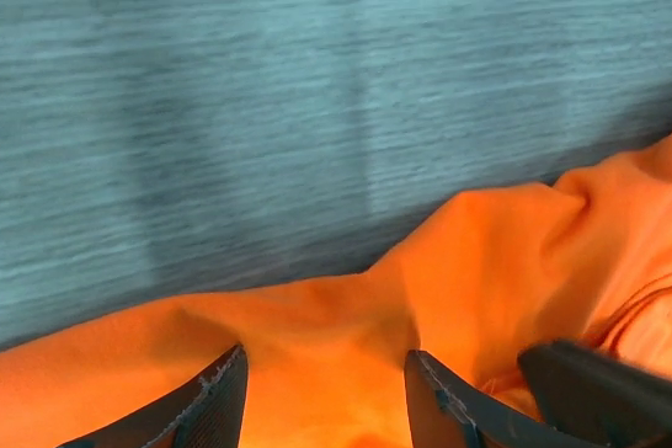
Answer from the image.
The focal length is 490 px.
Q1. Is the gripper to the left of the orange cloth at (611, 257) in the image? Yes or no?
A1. Yes

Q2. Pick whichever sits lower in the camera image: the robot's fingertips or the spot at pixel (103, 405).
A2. The spot at pixel (103, 405)

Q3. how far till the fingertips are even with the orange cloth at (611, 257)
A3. About 1.3 inches

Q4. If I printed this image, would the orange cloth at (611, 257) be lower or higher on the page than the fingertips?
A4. Higher

